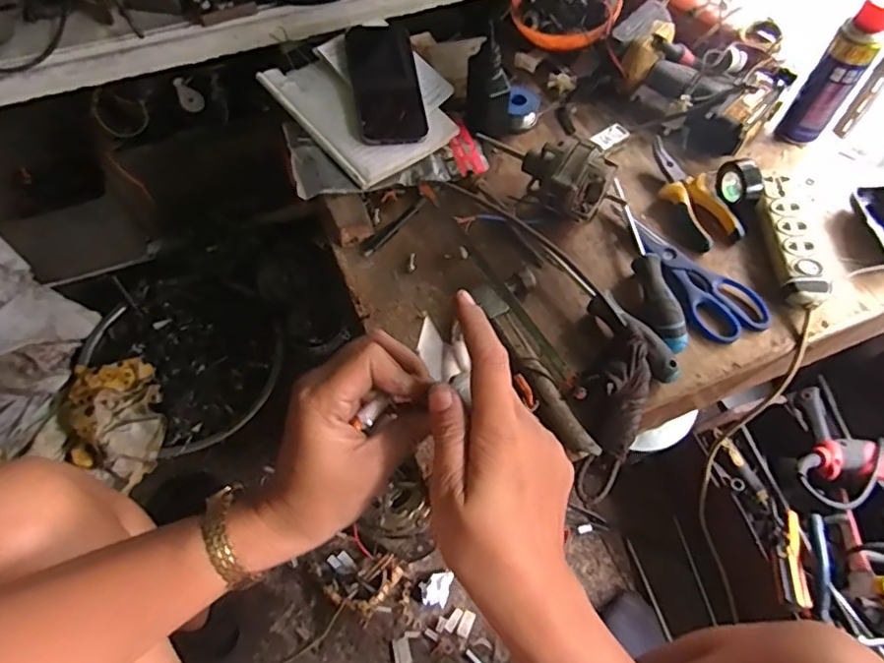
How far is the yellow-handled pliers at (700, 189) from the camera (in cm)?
67.0
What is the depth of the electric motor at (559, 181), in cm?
65.7
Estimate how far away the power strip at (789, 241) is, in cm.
63.0
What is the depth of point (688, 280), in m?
0.62
